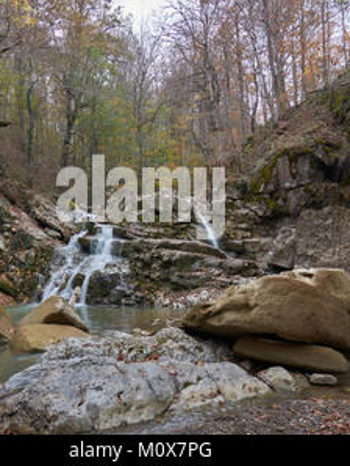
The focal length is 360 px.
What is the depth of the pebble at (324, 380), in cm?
444.5
